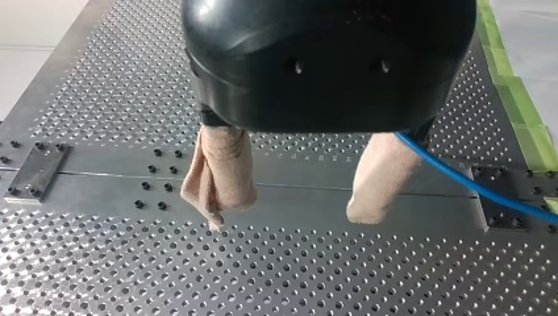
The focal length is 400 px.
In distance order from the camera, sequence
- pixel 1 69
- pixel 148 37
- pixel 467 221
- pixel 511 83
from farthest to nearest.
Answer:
pixel 1 69
pixel 148 37
pixel 511 83
pixel 467 221

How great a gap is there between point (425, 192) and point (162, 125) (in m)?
0.40

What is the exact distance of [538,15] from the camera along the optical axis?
33.04 inches

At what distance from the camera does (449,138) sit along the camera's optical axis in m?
0.60

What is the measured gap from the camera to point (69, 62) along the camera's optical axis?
713 millimetres

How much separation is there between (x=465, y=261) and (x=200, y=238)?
32.0 centimetres

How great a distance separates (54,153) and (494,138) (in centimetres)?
64.5

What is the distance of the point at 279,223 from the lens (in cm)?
50.9

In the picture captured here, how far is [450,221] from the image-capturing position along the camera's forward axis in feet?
1.68

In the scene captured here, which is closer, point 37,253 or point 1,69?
point 37,253

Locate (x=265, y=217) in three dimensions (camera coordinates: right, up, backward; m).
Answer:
(-0.024, -0.061, -0.513)

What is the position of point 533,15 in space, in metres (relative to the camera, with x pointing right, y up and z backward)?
(0.522, 0.324, -0.835)

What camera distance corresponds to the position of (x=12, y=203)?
1.719 feet

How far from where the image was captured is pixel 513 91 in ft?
2.21

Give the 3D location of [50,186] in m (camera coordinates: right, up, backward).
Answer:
(-0.314, -0.021, -0.542)

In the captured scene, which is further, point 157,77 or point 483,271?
point 157,77

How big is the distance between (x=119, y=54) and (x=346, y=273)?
0.56 meters

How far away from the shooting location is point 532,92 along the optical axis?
0.67m

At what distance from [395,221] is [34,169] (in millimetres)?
494

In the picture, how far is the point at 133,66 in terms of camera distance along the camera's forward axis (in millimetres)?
708

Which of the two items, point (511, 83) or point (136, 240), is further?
point (511, 83)

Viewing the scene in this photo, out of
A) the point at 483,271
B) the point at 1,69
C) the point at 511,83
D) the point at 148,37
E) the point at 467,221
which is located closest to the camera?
the point at 483,271

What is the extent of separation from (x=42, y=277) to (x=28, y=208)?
0.11 m
